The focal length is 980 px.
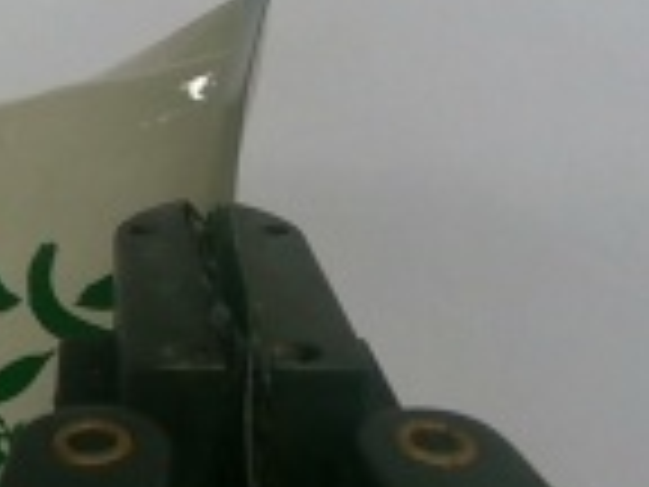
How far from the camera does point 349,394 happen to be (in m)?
0.082

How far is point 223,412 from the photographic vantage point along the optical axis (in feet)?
0.269

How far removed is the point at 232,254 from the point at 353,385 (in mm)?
27

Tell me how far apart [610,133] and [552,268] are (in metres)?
0.039

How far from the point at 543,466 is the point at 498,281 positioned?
0.130 feet

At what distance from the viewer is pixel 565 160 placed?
23.6 centimetres

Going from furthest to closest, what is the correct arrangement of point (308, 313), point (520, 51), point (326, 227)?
1. point (520, 51)
2. point (326, 227)
3. point (308, 313)

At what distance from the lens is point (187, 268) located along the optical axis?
0.105 meters

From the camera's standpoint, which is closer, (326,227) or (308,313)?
(308,313)

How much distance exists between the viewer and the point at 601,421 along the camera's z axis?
0.678 feet

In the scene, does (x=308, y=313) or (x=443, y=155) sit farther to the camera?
(x=443, y=155)

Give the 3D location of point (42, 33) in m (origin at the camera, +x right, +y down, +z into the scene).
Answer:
(-0.069, -0.052, 0.231)

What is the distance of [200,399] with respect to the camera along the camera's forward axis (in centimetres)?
8.2

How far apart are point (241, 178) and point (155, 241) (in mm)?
105

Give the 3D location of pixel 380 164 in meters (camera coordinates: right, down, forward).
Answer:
(0.012, -0.018, 0.229)

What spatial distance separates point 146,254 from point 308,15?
0.486 feet

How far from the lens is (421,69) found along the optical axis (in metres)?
0.242

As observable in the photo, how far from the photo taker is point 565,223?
0.228 metres

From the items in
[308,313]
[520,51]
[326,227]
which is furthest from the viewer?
[520,51]

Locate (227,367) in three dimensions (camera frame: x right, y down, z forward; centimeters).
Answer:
(-0.8, 1.0, 8.3)

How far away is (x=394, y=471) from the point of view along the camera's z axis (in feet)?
0.238

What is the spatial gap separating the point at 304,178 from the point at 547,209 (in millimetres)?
53

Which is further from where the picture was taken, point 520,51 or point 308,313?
point 520,51
